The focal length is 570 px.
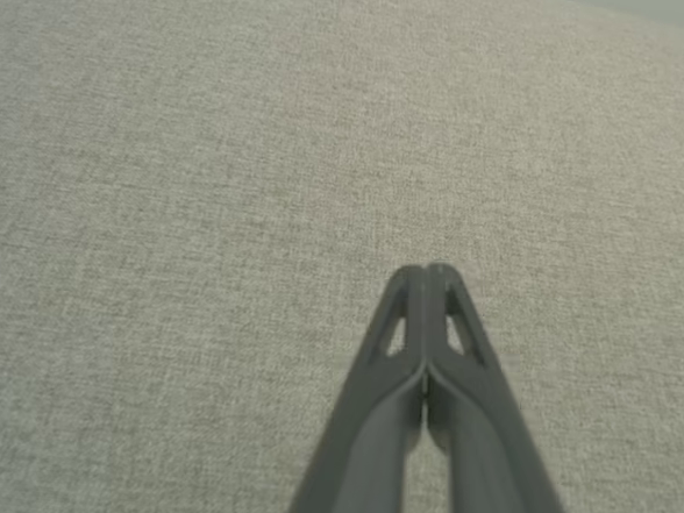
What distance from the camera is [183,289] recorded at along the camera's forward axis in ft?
0.525

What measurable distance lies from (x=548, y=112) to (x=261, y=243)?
14.6cm

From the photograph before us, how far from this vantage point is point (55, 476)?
0.421 feet

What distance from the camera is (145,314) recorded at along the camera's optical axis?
15.4 centimetres

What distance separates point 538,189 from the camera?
0.673 ft

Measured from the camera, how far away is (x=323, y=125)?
21.3 cm

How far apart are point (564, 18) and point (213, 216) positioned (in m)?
0.269

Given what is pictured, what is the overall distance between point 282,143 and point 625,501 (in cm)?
15.3

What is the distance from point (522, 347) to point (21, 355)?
12.9cm

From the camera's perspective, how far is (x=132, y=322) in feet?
0.499

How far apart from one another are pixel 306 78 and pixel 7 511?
174 mm

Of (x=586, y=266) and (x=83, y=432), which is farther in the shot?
(x=586, y=266)

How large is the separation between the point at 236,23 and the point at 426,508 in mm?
213

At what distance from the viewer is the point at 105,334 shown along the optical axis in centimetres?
14.9

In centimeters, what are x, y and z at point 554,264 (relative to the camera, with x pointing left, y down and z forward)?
(-7.0, 0.3, 18.1)

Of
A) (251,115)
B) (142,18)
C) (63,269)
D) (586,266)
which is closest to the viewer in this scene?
(63,269)

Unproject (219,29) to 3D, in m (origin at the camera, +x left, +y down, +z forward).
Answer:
(0.052, -0.098, 0.250)

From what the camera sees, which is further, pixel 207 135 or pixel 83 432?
pixel 207 135

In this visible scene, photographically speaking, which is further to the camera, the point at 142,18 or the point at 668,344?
the point at 142,18

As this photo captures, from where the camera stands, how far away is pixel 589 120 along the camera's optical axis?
24.2 cm

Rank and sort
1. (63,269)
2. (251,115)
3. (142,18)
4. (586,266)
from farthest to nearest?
(142,18) → (251,115) → (586,266) → (63,269)

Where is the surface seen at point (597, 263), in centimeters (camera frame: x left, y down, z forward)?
(-8.6, 0.2, 18.4)

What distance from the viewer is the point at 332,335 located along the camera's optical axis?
156 mm
